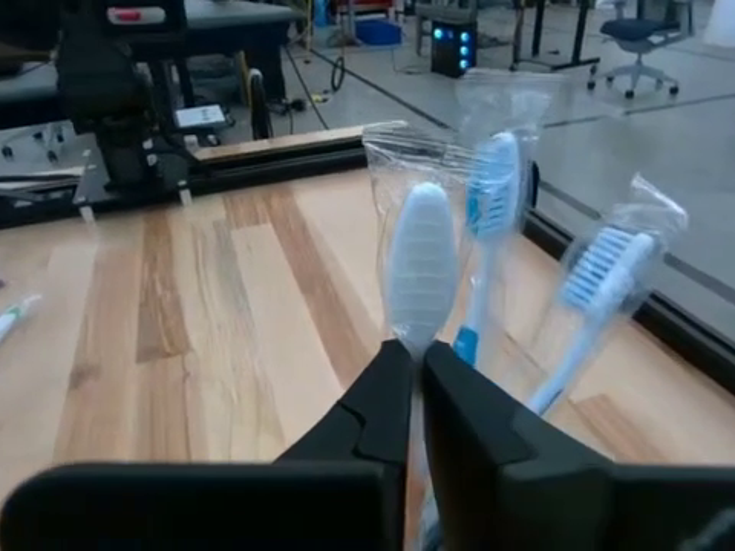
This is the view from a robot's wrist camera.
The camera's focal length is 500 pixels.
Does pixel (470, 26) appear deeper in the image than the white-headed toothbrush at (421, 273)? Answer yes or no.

yes

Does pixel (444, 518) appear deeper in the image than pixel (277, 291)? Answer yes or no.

no

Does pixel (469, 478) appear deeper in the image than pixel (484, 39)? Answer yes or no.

no

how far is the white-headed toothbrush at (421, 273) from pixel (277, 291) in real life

0.335 meters

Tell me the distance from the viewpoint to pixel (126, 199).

0.558 meters

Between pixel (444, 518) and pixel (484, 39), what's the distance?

5.855 meters

